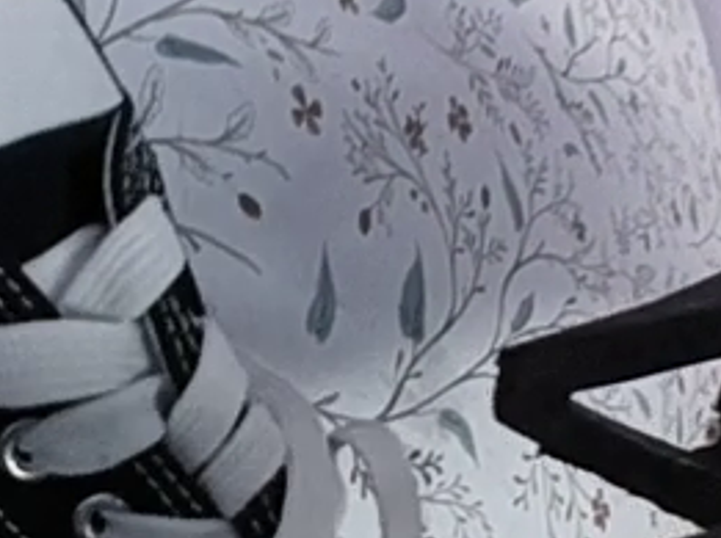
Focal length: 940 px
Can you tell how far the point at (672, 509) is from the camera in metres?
0.191 meters
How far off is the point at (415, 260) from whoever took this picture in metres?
0.289 meters
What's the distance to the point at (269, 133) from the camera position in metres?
0.242 meters
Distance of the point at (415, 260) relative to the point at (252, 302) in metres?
0.080 meters
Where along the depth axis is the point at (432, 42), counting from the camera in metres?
0.333 meters
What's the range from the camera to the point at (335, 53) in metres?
0.278 meters
